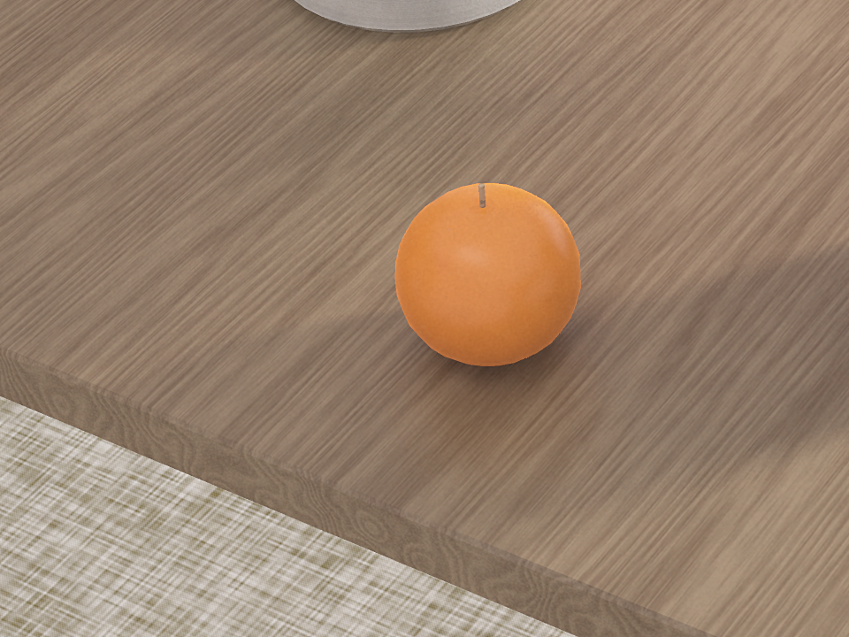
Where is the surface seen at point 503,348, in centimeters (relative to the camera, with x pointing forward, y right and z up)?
(111.6, 3.1, -1.2)

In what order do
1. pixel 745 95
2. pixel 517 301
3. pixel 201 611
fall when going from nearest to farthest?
1. pixel 517 301
2. pixel 745 95
3. pixel 201 611

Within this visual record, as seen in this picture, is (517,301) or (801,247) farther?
(801,247)

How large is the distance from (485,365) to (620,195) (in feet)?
0.44

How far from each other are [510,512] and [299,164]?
0.25 metres

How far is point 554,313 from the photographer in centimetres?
111.6

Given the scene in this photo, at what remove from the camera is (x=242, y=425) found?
44.48 inches

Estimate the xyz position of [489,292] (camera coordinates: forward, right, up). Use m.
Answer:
(1.102, 0.025, 0.010)

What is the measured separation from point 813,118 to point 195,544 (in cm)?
110.2

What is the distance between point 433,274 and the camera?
1108 millimetres

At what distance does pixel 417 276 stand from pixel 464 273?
21mm

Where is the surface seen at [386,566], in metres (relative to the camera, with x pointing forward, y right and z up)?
(2.235, -0.030, -0.196)

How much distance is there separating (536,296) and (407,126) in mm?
199

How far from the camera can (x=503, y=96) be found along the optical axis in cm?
129.5

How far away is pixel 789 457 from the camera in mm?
1092

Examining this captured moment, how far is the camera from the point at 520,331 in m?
1.11

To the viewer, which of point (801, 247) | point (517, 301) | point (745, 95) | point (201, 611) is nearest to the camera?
point (517, 301)

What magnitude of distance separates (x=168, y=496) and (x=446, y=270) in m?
1.24

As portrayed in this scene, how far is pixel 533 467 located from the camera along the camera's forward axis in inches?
43.22

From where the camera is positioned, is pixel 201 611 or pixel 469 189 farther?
pixel 201 611

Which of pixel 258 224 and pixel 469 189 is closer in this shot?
pixel 469 189

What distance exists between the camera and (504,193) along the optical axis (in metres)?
1.12

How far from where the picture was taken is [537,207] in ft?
3.68
